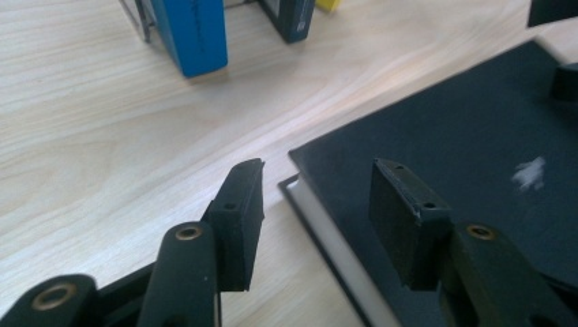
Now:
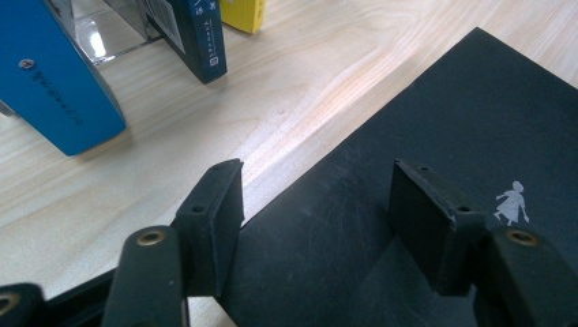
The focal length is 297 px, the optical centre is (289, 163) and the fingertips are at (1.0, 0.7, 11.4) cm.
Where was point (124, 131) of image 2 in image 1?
[224, 67]
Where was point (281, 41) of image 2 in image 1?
[352, 22]
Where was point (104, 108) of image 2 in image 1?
[221, 43]
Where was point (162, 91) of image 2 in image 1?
[253, 43]
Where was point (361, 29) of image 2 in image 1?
[423, 24]
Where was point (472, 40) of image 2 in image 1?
[522, 50]
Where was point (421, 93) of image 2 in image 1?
[462, 85]
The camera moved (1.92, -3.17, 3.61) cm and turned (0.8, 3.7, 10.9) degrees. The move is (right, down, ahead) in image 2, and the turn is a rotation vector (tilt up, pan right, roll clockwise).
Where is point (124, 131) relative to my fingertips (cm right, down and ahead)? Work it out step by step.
Same point in image 1: (224, 67)
Lens distortion: small
Corrected for the turn = (224, 67) rotated by (-0.8, -3.7, -10.9) degrees = (187, 86)
Parallax in x = 187 - 124 = 63 px
Pixels from centre = 187 - 289 = -102 px
Depth = (focal length × move right - pixels from centre × move ahead) / parallax = (297 × 1.92 - (-102) × 3.61) / 63 = (570.24 - (-368.22)) / 63 = 938.46 / 63 = 14.9 cm
Right of the camera = (x - centre x) × depth / focal length = (124 - 289) × 14.9 / 297 = -8.3 cm
Down from the camera = (y - centre y) × depth / focal length = (131 - 163) × 14.9 / 297 = -1.6 cm
From the fingertips = (right, down, depth) - fingertips = (-8.3, -1.6, 14.9) - (1.0, 0.7, 11.4) = (-9.3, -2.3, 3.5) cm
Between the fingers? no
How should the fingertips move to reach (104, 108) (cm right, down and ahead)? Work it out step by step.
Same point in image 1: (221, 43)
Lens distortion: small
Corrected for the turn = (221, 43) rotated by (-0.8, -3.7, -10.9) degrees = (179, 63)
Parallax in x = 179 - 104 = 75 px
Pixels from centre = 179 - 289 = -110 px
Depth = (focal length × move right - pixels from centre × move ahead) / parallax = (297 × 1.92 - (-110) × 3.61) / 75 = (570.24 - (-397.1)) / 75 = 967.34 / 75 = 12.9 cm
Right of the camera = (x - centre x) × depth / focal length = (104 - 289) × 12.9 / 297 = -8.0 cm
Down from the camera = (y - centre y) × depth / focal length = (108 - 163) × 12.9 / 297 = -2.4 cm
From the fingertips = (right, down, depth) - fingertips = (-8.0, -2.4, 12.9) - (1.0, 0.7, 11.4) = (-9.0, -3.1, 1.5) cm
Between the fingers? no
